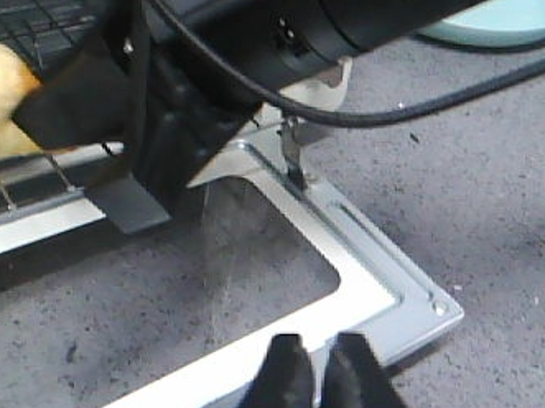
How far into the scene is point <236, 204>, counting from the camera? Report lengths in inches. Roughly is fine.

17 inches

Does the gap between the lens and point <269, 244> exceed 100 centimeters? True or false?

false

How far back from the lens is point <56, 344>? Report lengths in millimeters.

358 millimeters

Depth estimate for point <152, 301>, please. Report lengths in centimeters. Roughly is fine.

38 centimeters

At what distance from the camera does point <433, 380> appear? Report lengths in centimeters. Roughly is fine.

36 centimeters

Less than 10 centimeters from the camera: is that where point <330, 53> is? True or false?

false

